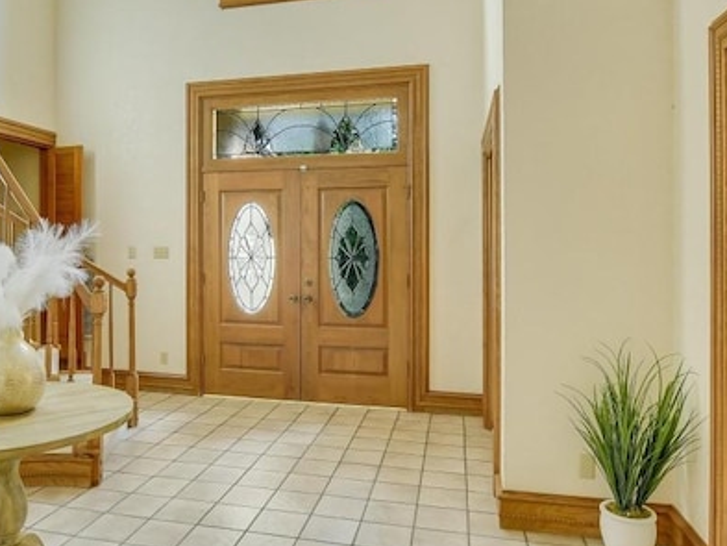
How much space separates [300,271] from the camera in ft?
15.9

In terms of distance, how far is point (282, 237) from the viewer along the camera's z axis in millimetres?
4885

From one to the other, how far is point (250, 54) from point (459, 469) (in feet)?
11.9

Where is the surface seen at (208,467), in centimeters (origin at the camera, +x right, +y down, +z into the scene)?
(-92, 114, 337)

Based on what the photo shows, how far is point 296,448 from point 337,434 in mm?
417

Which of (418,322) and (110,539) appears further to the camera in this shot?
(418,322)

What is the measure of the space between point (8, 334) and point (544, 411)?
227 centimetres

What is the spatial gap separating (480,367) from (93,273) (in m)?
2.99

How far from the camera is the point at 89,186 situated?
5099 millimetres

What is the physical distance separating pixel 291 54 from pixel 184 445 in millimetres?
3200

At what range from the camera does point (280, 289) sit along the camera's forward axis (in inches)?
193

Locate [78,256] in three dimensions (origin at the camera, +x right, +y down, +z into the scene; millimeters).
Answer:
(-1051, -61, 2027)

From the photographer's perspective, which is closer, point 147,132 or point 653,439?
point 653,439

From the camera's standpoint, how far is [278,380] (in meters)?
4.92

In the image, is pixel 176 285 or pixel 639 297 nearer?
pixel 639 297

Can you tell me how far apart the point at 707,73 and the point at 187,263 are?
398cm

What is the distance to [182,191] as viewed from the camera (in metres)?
4.98

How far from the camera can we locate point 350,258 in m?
4.80

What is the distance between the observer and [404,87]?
15.2ft

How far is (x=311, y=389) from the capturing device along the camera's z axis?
488 cm

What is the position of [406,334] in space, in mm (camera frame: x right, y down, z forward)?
(321, 481, 4719)
